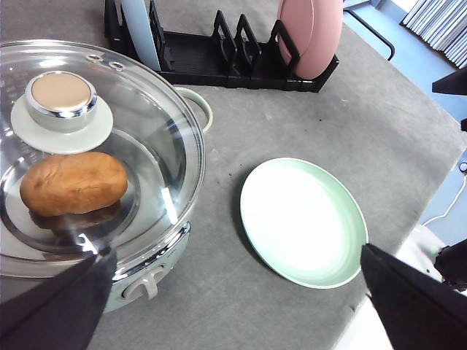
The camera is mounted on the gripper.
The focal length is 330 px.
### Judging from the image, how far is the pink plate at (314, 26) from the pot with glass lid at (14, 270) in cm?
~52.4 cm

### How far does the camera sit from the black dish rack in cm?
~62.5 cm

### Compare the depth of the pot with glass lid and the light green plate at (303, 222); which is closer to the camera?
The pot with glass lid

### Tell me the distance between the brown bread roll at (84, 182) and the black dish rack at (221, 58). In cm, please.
~40.0 cm

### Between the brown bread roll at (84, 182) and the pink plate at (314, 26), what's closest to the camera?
The brown bread roll

